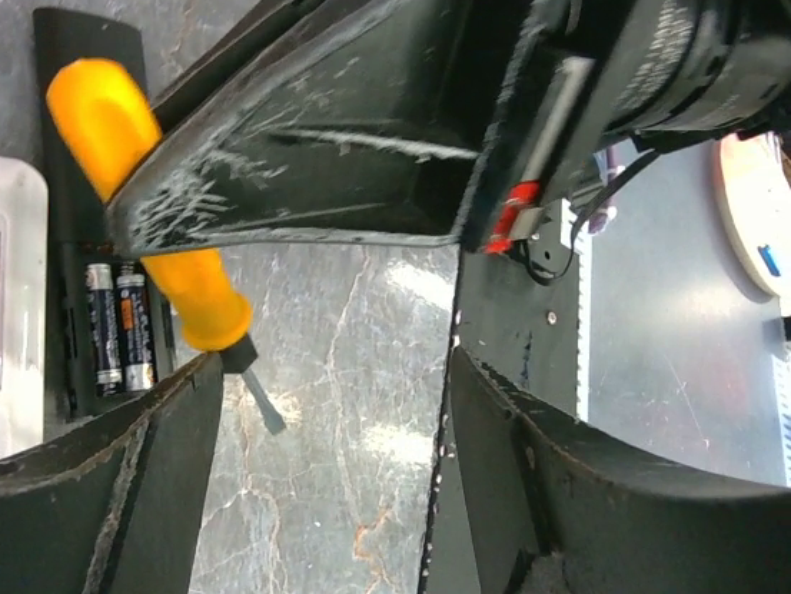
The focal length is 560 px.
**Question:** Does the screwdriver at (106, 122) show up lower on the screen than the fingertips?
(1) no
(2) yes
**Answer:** (1)

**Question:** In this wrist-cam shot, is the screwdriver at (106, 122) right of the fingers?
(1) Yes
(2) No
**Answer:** (2)

